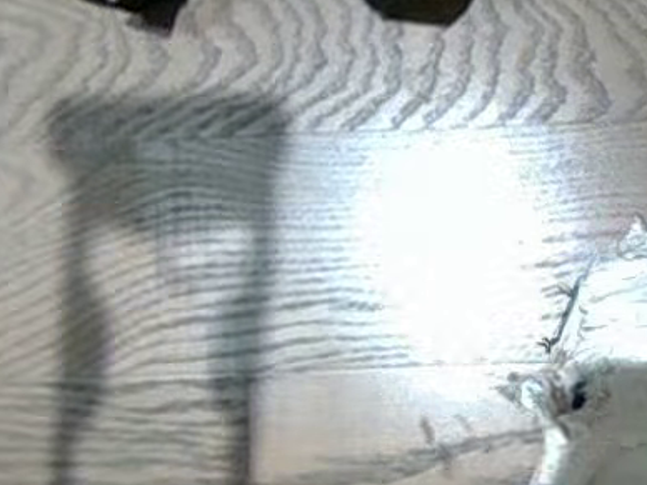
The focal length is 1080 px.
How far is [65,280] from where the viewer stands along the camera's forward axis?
2.111 feet

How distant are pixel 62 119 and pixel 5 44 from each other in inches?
2.13

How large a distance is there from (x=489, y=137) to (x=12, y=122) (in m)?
0.27

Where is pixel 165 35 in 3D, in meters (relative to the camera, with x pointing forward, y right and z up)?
(0.641, -0.081, 0.113)

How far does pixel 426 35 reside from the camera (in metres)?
0.60

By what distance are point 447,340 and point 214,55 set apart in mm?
203

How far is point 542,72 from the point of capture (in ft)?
1.90

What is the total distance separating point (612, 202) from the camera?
56.1cm

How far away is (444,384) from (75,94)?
0.26m

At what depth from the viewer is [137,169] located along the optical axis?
2.092ft

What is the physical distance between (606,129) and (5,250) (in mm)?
338

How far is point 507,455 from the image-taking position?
56.3cm

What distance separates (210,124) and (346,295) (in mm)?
121

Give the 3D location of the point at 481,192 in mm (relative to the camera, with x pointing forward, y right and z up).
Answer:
(582, 86, 27)

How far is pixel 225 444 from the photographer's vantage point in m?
0.61

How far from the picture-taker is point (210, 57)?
0.63 m

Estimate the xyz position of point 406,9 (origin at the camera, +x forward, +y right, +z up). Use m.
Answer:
(0.605, 0.048, 0.127)

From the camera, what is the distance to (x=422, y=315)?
1.917ft
